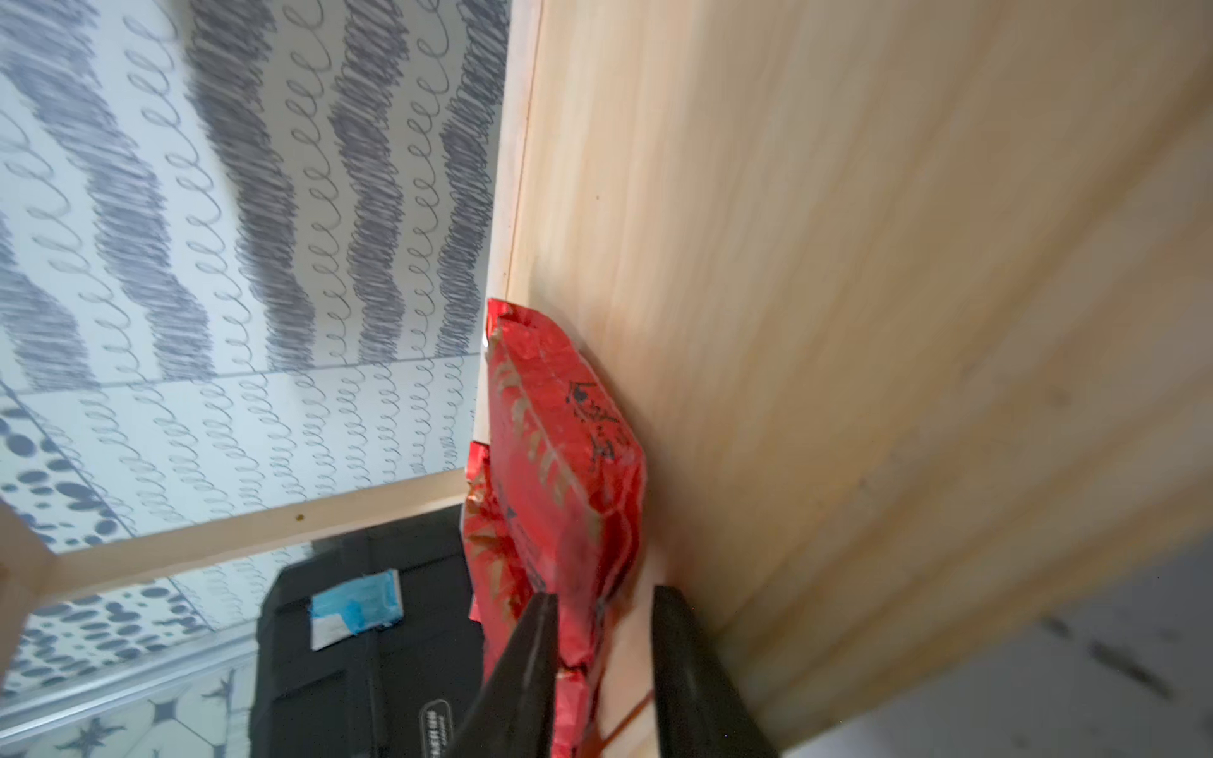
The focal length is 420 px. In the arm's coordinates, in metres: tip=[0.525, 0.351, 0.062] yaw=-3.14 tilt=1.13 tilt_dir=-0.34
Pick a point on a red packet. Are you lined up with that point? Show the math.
Red packet: at (563, 460)
Going straight down, the gripper lands at: (603, 612)
Offset right in the picture ≈ -0.002 m
Offset up in the picture ≈ 0.034 m
Picture right, in the arm's axes = (cos(yaw), sin(yaw)) = (cos(-3.14), sin(-3.14)) = (-1.000, -0.002)
Picture up, in the arm's axes = (-sin(yaw), cos(yaw)) = (0.002, -1.000)
Move = offset right × picture right + offset up × picture up = -0.002 × (-1.000, -0.002) + 0.034 × (0.002, -1.000) = (0.002, -0.034) m
Goal = tip + move = (0.525, 0.351) + (0.002, -0.034) = (0.527, 0.317) m
Length of the move = √(0.002² + (-0.034)²) = 0.034 m
Lined up (within 0.02 m)? 0.034 ≥ 0.02, so no
